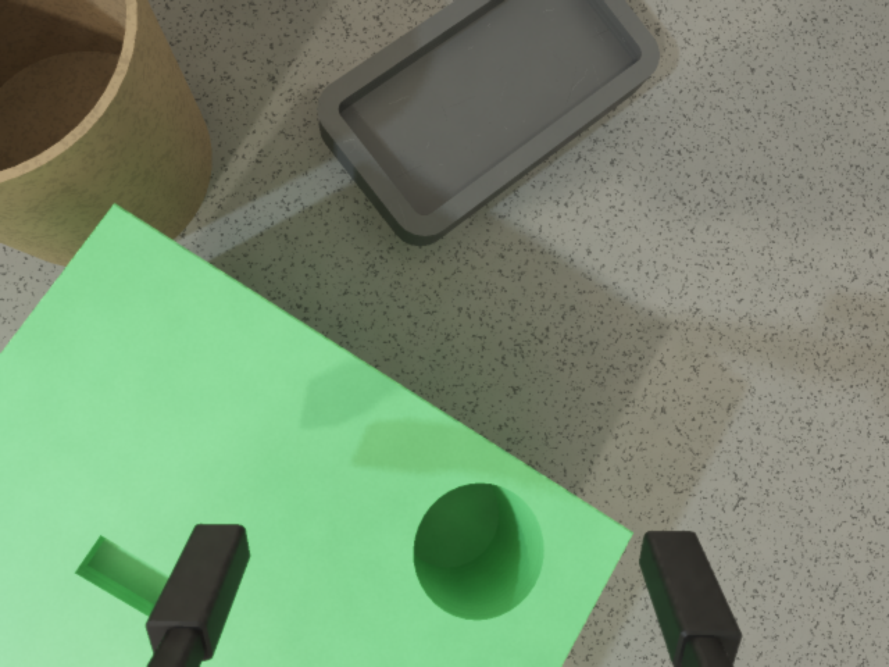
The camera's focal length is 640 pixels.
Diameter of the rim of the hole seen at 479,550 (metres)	0.03 m
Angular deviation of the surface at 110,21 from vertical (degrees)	1°
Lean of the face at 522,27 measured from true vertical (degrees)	90°
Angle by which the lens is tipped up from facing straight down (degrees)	10°
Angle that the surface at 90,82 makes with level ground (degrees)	0°
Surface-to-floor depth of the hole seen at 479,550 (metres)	0.05 m
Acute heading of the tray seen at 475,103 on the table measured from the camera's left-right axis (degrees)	38°
